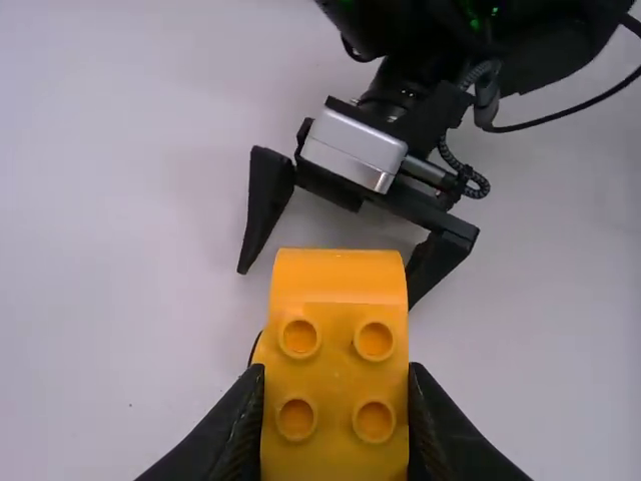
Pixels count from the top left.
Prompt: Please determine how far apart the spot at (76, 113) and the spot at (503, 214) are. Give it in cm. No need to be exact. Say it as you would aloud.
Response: thirty-six centimetres

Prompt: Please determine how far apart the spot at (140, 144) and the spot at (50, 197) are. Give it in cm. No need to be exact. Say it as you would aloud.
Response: eight centimetres

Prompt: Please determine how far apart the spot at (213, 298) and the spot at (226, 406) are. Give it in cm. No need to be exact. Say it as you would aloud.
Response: twenty centimetres

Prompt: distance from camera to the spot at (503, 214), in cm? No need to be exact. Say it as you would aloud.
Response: thirty centimetres

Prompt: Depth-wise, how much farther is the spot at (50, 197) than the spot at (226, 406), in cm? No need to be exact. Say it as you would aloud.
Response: twenty-two centimetres

